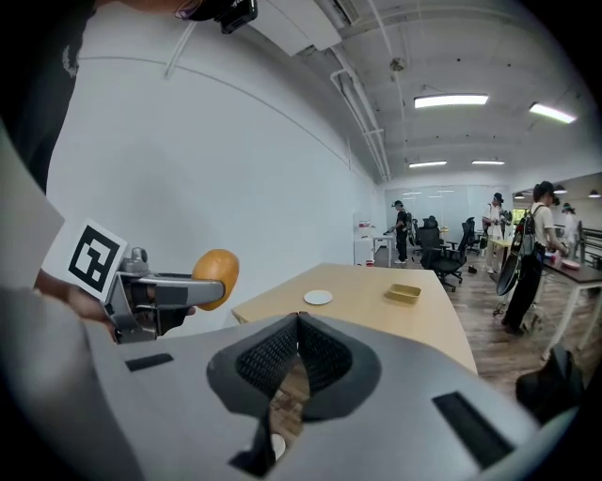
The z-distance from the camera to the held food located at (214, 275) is 0.161 m.
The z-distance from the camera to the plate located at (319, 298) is 0.719 m.
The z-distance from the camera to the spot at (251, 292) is 0.771 m.
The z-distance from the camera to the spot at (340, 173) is 1.892 m.
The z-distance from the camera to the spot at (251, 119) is 0.725 m.
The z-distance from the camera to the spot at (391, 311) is 0.521 m.
